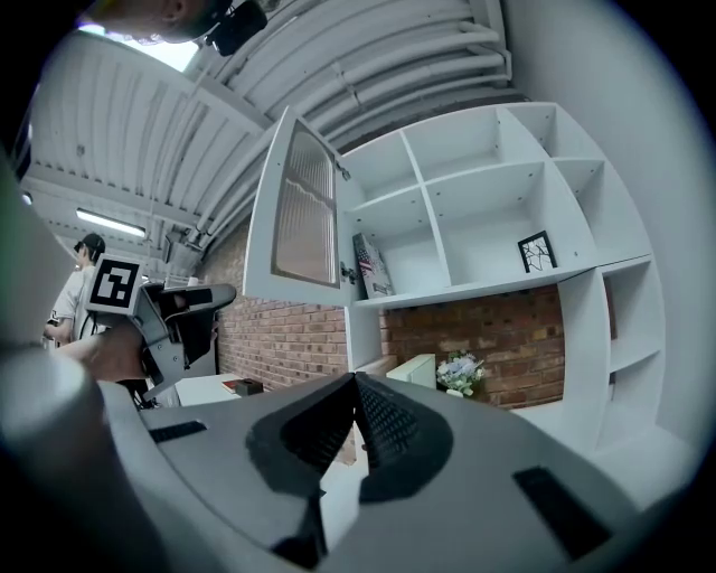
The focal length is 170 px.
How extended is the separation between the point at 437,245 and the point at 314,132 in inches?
23.34

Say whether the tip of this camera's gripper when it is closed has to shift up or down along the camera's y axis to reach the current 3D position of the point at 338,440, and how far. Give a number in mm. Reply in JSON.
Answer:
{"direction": "down", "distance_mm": 38}

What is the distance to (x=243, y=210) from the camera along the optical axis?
66.75 inches

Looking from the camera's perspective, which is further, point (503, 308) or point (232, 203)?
point (232, 203)

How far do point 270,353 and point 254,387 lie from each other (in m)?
0.27

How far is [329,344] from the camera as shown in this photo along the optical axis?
2.809 feet

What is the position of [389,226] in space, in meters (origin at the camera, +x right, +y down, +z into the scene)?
(0.124, -0.235, 0.635)

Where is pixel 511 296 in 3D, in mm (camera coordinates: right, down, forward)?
(576, 36, 505)

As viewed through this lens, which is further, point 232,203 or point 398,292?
point 232,203

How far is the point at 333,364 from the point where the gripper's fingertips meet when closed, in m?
0.81

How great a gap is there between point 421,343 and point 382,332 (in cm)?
17.5

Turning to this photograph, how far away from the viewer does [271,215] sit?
304mm

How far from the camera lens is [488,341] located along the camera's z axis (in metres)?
0.52

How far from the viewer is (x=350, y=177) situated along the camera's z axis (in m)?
0.66

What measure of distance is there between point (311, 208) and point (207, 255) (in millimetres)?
3306

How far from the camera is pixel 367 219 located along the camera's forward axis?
23.10 inches

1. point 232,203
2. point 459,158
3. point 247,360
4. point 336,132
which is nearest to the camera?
point 459,158

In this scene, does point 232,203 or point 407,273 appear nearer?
point 407,273

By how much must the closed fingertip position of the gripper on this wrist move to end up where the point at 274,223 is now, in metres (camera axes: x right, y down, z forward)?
(-0.162, -0.181, 0.203)

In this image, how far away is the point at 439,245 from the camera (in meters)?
0.39

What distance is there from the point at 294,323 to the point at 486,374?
3.321 feet

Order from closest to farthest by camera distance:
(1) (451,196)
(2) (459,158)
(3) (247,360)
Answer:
(1) (451,196), (2) (459,158), (3) (247,360)

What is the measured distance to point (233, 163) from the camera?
1.32m

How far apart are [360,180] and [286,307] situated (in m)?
0.87

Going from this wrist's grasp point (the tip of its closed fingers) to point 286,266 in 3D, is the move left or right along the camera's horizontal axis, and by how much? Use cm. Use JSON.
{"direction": "left", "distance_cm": 13.6}

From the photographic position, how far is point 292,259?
1.116 feet

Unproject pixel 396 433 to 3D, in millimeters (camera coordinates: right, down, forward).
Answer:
(18, 68, 62)
